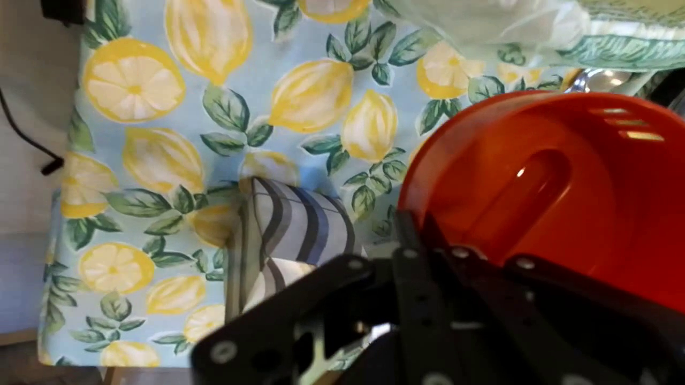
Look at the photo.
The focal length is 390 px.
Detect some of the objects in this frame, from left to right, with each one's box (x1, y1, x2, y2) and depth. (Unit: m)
1. lemon print tablecloth: [39, 0, 569, 367], 0.360 m
2. striped box: [225, 178, 365, 321], 0.359 m
3. plastic bag: [374, 0, 685, 71], 0.200 m
4. metal spoon: [564, 68, 632, 93], 0.461 m

